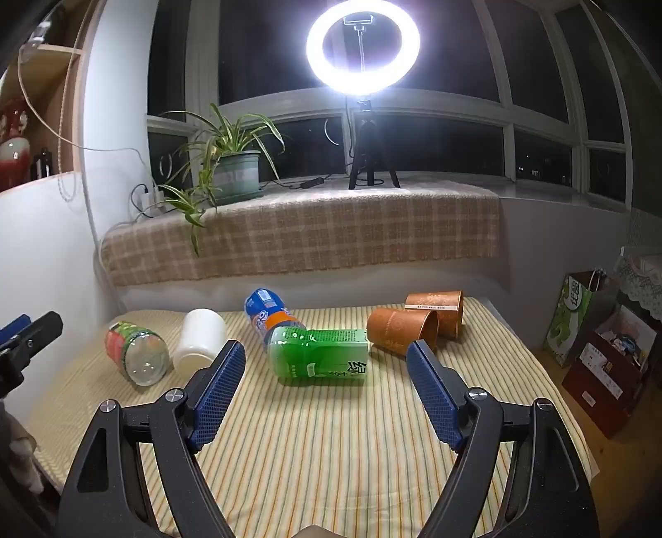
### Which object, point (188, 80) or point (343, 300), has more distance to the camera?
Point (188, 80)

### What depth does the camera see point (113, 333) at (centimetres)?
28.0 cm

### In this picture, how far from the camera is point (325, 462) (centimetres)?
19.7 cm

